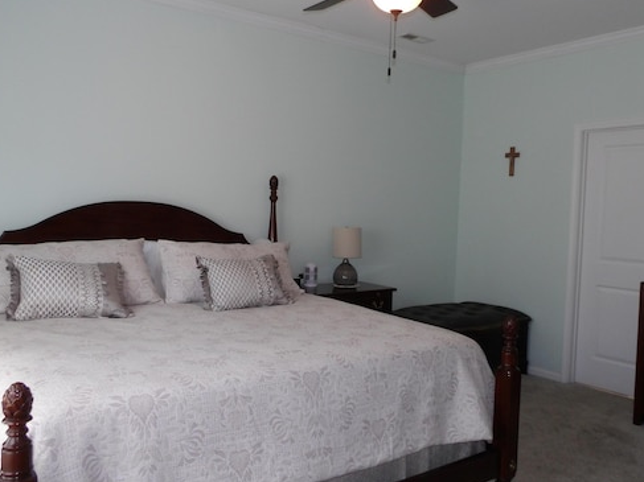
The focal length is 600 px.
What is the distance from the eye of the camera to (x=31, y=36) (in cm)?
346

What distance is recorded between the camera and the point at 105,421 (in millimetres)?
1729

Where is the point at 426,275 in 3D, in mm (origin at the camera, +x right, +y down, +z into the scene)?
(942, 310, 5373)

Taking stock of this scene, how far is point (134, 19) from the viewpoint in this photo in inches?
149

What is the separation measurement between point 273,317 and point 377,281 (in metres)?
2.12

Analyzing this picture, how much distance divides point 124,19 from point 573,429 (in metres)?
3.78

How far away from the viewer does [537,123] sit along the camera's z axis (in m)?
4.91

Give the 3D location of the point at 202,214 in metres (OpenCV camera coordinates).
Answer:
(-0.81, -0.18, 4.11)

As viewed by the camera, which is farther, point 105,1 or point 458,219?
point 458,219

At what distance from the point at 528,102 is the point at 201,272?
3.18 m

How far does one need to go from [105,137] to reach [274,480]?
2523 millimetres

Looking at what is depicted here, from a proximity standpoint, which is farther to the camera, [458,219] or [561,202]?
[458,219]

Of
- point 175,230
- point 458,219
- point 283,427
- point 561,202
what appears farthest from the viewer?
point 458,219

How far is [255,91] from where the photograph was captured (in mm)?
4289

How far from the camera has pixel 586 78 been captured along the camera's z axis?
4.55 meters

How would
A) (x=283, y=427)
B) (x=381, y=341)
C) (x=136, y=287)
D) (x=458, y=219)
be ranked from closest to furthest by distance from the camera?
(x=283, y=427)
(x=381, y=341)
(x=136, y=287)
(x=458, y=219)

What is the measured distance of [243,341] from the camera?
97.0 inches

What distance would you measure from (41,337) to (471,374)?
177cm

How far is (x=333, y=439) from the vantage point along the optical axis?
2142mm

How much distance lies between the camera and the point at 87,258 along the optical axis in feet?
10.7

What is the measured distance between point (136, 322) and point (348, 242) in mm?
1987

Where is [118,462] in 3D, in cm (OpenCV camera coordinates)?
(-58, 64, 173)

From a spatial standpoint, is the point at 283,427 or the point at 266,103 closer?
the point at 283,427
